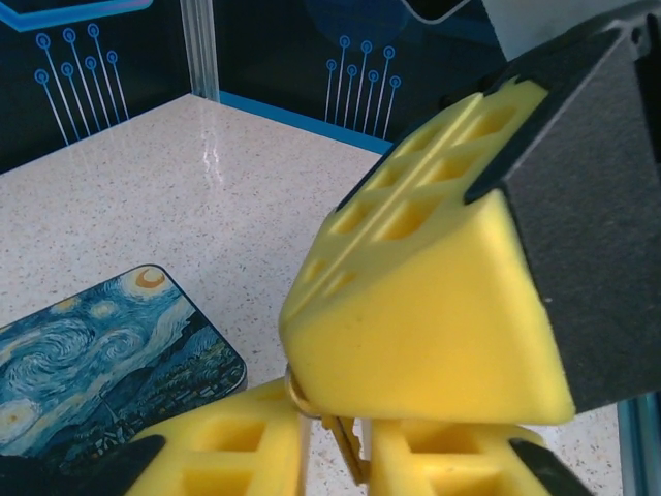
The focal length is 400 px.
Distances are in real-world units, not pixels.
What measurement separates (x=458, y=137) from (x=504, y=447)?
0.05 metres

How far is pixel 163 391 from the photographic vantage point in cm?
23.0

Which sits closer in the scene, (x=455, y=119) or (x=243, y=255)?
(x=455, y=119)

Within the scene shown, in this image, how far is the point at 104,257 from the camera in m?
0.41

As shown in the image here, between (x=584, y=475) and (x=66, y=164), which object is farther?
(x=66, y=164)

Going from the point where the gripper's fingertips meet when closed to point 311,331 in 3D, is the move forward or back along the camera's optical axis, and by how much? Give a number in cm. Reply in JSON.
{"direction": "back", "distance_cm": 3.2}

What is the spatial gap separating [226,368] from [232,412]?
0.19 meters

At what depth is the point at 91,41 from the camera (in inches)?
22.10

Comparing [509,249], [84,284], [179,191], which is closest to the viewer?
[509,249]

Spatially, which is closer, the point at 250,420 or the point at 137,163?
the point at 250,420

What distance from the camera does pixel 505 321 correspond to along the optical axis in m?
0.05

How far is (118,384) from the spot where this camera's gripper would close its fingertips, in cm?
19.0

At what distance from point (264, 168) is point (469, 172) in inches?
20.55

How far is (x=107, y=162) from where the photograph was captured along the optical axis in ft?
1.76

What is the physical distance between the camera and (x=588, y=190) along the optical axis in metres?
0.05

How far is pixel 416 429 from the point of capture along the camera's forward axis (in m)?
0.07

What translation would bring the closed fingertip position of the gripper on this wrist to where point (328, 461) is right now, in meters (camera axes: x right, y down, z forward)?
(-0.002, 0.116, 0.188)

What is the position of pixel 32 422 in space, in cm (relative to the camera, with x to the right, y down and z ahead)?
(-15.7, 9.2, 21.0)

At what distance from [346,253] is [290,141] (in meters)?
0.59

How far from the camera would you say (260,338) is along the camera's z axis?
1.155 feet

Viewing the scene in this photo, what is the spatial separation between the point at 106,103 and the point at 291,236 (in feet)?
1.31

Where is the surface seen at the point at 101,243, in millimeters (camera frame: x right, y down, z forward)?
(-241, -4, 421)

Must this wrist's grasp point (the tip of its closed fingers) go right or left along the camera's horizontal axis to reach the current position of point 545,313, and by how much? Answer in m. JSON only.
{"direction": "right", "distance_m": 0.027}

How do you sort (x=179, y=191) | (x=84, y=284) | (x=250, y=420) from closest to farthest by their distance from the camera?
(x=250, y=420) → (x=84, y=284) → (x=179, y=191)

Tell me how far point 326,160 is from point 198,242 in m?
0.24

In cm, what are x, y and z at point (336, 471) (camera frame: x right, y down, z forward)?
(0.4, 15.5, 27.6)

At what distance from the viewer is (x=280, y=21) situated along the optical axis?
64.8cm
